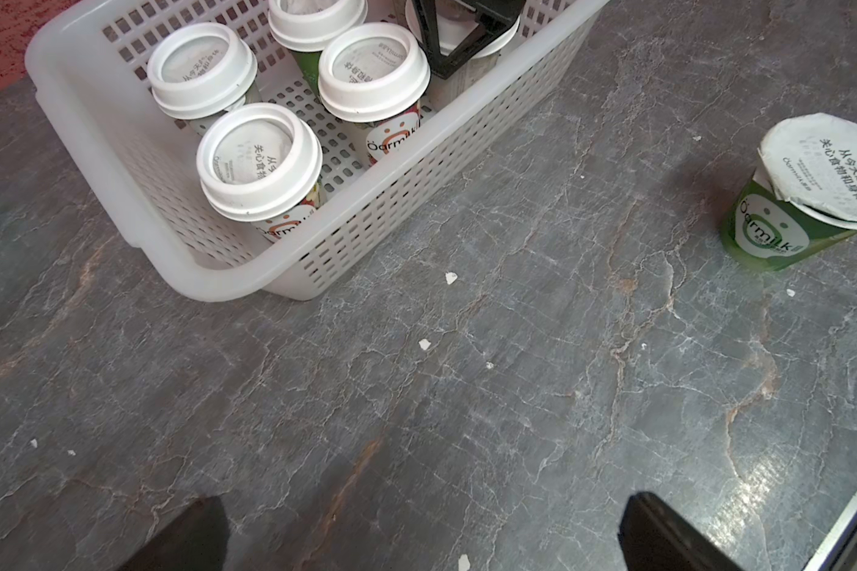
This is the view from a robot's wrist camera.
The pale perforated basket at pixel column 326, row 261 lies roughly 0.17 m from the fingertips.
